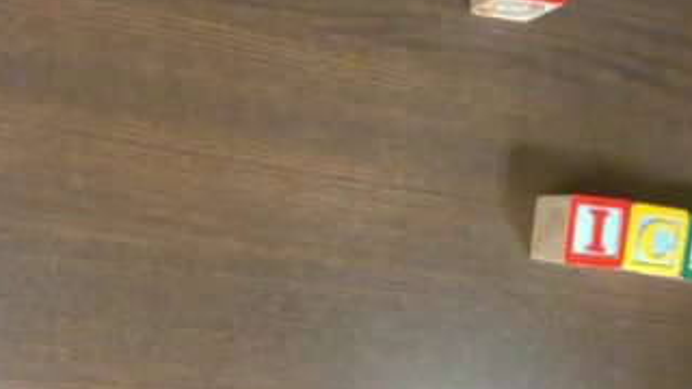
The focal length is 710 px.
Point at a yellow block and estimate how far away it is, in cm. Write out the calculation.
Location: (656, 245)
Edge pixels: (652, 272), (661, 208)
Size in the image = sqrt((661 - 652)^2 + (272 - 208)^2) = 65 px
Physical size: about 2.9 cm
Distance from the camera = focal length * physical size / size in the image = 710 * 2.9 / 65 = 31.7 cm
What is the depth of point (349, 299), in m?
0.315
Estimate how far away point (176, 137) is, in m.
0.292
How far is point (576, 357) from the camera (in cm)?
34.3
